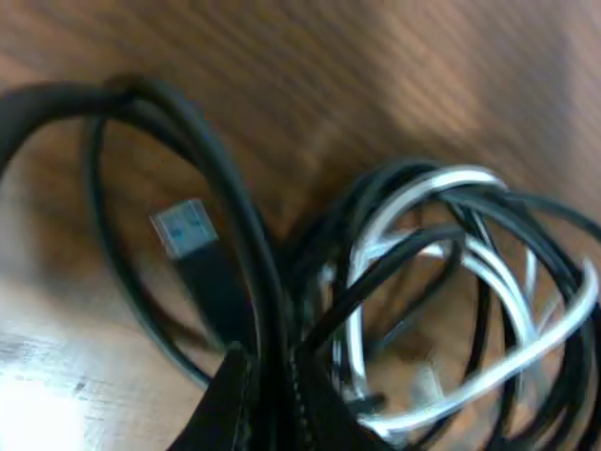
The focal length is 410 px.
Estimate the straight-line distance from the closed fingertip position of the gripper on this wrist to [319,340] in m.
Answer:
0.027

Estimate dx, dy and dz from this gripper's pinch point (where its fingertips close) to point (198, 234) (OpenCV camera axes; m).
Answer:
(-0.020, -0.031, 0.016)

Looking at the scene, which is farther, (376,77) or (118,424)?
(376,77)

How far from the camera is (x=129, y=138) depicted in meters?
0.102

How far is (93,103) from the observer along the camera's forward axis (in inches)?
3.58

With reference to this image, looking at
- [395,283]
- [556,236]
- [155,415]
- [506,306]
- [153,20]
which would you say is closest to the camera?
[153,20]

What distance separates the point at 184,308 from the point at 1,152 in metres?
0.062

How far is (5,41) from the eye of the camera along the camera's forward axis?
3.35 inches

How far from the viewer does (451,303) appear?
17.0 centimetres

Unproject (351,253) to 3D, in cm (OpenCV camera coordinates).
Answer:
(1.5, 0.9, 12.5)

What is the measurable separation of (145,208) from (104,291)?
0.025 m

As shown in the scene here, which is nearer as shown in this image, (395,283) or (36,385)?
(36,385)

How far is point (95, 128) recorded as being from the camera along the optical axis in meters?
0.093

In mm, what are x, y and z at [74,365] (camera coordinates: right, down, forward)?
(-62, 38, 106)

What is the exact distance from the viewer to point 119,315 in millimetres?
110

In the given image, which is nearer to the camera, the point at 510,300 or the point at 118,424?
the point at 118,424

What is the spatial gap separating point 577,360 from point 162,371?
6.63 inches

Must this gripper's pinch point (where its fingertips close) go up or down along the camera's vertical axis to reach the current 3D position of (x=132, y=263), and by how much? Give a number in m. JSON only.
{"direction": "up", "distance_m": 0.023}

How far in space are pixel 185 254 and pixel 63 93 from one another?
0.163ft

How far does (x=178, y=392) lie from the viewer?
123 mm

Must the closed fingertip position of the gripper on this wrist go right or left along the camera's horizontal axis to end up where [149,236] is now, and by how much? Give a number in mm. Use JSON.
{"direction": "left", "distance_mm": 33}

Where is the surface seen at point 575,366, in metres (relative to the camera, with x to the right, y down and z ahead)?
(0.115, 0.059, 0.179)

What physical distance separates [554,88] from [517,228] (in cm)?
7.2

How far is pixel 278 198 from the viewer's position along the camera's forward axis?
12.7cm

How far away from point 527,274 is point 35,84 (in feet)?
0.666

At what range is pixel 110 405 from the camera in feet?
0.371

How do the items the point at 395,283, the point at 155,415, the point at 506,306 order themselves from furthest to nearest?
1. the point at 506,306
2. the point at 395,283
3. the point at 155,415
